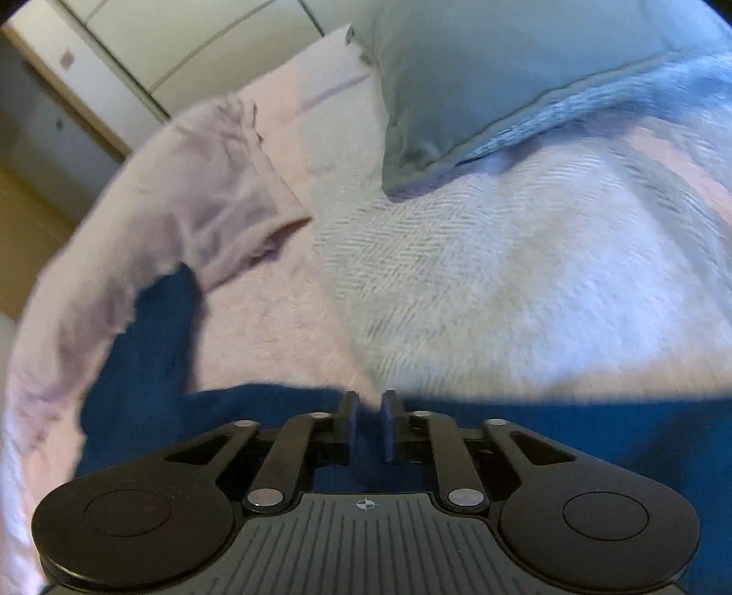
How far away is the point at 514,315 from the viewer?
14.3 cm

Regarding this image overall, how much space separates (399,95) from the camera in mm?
191

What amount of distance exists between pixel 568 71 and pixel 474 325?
16.7 centimetres

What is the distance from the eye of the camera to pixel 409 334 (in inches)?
6.43

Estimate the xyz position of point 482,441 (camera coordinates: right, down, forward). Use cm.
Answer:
(2.9, 3.1, 8.0)

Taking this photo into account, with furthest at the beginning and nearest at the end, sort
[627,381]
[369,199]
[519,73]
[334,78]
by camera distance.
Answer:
1. [334,78]
2. [369,199]
3. [519,73]
4. [627,381]

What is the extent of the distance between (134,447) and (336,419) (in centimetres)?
20.8

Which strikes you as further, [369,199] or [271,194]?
[271,194]

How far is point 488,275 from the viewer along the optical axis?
15.7 cm

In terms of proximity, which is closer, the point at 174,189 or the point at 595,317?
the point at 595,317

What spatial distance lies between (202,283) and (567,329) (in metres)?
0.260

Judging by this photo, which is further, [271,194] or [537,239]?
[271,194]

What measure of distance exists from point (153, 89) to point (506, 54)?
1674 mm

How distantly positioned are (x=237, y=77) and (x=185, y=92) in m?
0.253

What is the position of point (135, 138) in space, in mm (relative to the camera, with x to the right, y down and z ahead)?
(-1130, -882, 1231)

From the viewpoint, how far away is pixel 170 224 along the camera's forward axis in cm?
26.6

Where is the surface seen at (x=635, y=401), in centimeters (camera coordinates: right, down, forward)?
(10.5, 3.2, 10.2)

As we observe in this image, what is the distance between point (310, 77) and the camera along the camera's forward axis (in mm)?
416

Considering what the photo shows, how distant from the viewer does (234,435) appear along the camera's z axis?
0.080 metres

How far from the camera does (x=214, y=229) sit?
0.264 meters

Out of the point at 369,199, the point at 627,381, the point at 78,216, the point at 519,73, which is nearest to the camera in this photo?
the point at 627,381

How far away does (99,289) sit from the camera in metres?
0.289

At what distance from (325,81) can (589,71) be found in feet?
1.157
